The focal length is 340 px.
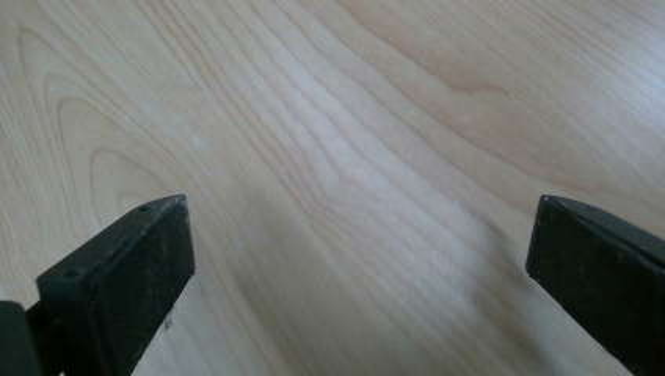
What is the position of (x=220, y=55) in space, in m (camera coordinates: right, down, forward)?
(-0.045, -0.053, 0.137)

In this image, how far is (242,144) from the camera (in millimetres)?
123

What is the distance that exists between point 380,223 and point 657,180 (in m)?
0.091

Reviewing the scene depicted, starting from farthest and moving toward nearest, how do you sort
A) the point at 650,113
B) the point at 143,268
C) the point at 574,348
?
the point at 650,113 → the point at 574,348 → the point at 143,268

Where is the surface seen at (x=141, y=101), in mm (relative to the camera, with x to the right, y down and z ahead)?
(-74, -34, 132)

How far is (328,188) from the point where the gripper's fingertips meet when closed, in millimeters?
12

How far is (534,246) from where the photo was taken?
91 mm

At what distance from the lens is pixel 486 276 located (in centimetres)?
10.3

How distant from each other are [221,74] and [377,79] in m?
0.061

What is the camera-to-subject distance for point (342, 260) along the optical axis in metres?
0.107

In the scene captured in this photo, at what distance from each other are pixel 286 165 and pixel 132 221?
55 mm

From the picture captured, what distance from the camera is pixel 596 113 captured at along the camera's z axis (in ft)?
0.389

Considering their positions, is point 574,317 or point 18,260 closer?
point 574,317

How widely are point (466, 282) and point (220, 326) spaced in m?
0.076

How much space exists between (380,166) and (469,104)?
4.1 centimetres

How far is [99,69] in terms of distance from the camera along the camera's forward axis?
0.452ft

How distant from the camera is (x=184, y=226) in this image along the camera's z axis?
0.287ft

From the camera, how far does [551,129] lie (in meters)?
0.118

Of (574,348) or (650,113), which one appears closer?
(574,348)

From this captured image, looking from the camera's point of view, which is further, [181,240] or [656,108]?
[656,108]

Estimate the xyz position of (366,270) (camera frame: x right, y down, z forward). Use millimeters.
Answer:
(11, 26, 106)

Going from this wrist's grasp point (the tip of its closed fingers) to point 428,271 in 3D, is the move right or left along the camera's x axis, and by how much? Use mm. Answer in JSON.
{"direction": "right", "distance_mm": 21}

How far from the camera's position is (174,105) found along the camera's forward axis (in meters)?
0.130

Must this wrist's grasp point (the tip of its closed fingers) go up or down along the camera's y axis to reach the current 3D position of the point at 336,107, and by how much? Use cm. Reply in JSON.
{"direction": "up", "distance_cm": 3.6}

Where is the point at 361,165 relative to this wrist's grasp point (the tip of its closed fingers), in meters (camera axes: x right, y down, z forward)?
(0.001, -0.014, 0.005)

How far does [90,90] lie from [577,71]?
0.187m

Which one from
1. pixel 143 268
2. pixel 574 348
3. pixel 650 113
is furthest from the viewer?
pixel 650 113
